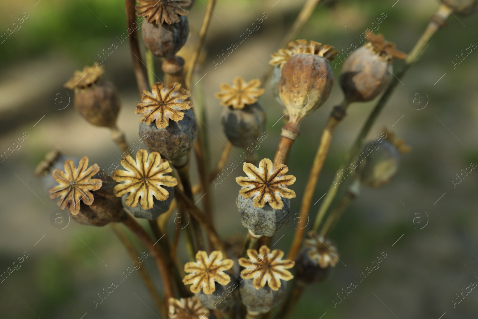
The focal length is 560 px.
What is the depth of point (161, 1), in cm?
25.6
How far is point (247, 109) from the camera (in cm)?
29.3
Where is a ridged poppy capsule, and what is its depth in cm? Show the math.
Pixel: (368, 69)
Edges: (347, 101), (387, 41)
Apparent size = sqrt((387 - 347)**2 + (101 - 41)**2) = 72 px
Real size ~ 3.6 cm
Depth = focal length * real size / apparent size = 560 * 3.6 / 72 = 28.0 cm
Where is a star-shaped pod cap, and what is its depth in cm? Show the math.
Pixel: (302, 49)
Edges: (270, 56), (333, 47)
Apparent size = sqrt((333 - 270)**2 + (56 - 47)**2) = 64 px
Real size ~ 3.0 cm
Depth = focal length * real size / apparent size = 560 * 3.0 / 64 = 26.2 cm
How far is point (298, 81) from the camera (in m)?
0.252
